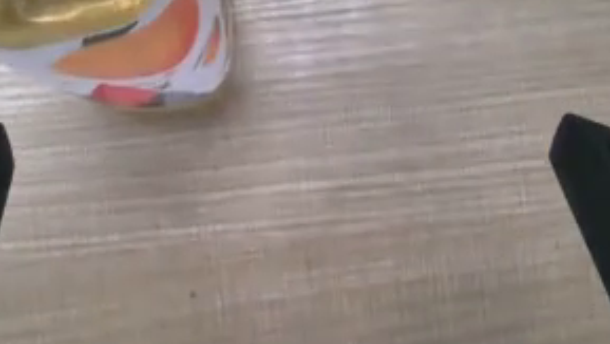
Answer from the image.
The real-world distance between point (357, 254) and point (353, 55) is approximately 7.9 cm.
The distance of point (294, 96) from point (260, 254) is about 6.5 cm.
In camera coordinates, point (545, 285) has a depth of 28.1 cm.
